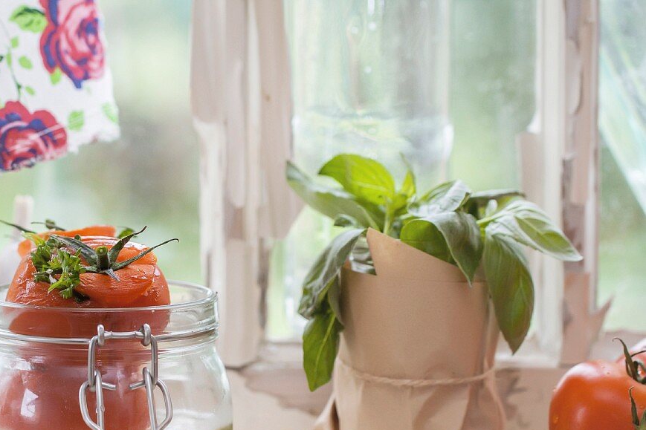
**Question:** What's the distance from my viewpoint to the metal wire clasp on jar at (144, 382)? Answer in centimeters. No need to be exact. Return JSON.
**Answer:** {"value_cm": 59}

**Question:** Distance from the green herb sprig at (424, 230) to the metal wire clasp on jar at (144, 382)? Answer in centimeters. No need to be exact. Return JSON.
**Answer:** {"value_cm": 15}

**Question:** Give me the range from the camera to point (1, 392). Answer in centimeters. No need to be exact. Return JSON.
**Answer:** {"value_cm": 61}

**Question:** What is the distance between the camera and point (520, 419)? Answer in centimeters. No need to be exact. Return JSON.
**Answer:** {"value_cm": 74}

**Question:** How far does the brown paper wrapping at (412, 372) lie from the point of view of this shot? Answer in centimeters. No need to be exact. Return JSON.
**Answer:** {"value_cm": 65}

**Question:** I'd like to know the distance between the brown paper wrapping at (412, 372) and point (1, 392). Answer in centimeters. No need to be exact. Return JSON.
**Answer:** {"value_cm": 19}

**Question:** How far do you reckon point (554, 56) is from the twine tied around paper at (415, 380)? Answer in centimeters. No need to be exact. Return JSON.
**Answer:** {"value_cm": 20}

